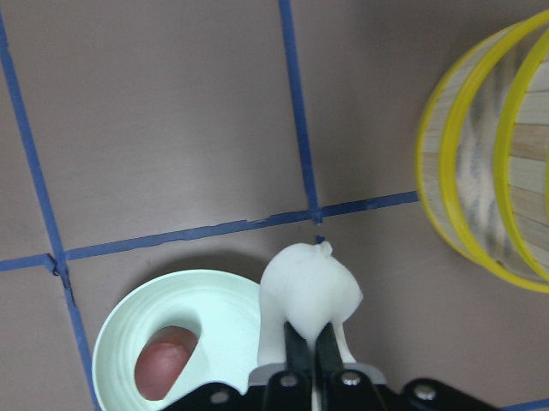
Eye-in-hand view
Next: depth of the surface at x=487, y=212 minus depth of the surface at x=527, y=175. Round it. Tell me briefly.

About 4 cm.

Could you work out the distance between the surface at x=29, y=199 and the surface at x=151, y=355? Round it. Tell me briefly.

That's roughly 18 cm.

Give the 3D distance separating the surface at x=250, y=140 and the surface at x=378, y=395. Round it. Tell me briefly.

About 27 cm apart.

Need the farther of the surface at x=378, y=395 and the surface at x=29, y=199 from the camera. Tell me briefly.

The surface at x=29, y=199 is the farther one.

Distance between the surface at x=527, y=175 and the surface at x=419, y=125 please
Round it. Tell me briefly.

Straight line: 12 cm.

the depth at the surface at x=151, y=355? Round it. Tell me briefly.

I'd say 35 cm.

What's the distance to the surface at x=419, y=125 from the camera position? Round it. Tell me briefly.

35 cm, roughly.

Could you estimate how far the surface at x=250, y=140 is from the camera? Round it. Tell me briefly.

35 cm or so.

